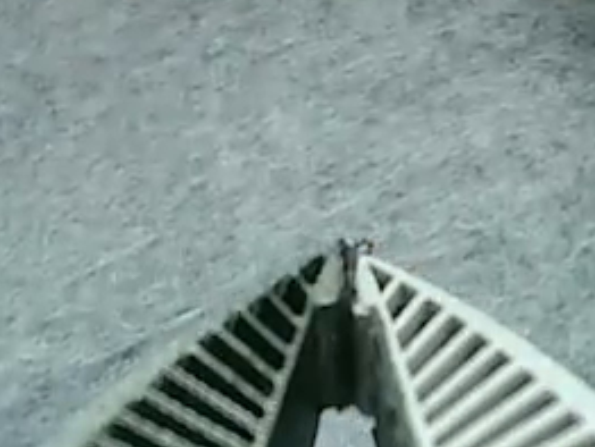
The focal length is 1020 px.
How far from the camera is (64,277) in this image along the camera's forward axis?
25.5 centimetres

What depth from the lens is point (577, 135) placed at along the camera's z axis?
0.779ft

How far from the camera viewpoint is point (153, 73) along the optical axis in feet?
0.941

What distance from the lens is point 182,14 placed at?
29.8cm

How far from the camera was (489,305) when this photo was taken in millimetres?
219

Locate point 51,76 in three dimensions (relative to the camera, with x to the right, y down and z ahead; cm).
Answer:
(-6.9, -4.2, 29.8)

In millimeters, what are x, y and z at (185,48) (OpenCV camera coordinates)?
(-32, -49, 290)

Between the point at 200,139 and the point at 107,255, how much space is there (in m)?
0.038

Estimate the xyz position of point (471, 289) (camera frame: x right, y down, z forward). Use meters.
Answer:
(0.038, 0.014, 0.222)

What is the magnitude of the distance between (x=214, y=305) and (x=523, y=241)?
0.233 feet

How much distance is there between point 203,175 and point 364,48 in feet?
0.180

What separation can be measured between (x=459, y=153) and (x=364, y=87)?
1.37 inches

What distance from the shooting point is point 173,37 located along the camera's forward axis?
0.294 m

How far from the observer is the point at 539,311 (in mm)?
214

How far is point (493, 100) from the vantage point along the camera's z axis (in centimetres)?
25.0

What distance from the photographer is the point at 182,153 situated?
0.877ft

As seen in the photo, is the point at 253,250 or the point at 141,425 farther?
the point at 253,250

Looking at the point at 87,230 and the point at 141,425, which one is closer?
the point at 141,425

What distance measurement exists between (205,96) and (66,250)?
54mm

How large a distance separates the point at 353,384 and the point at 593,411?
36 millimetres
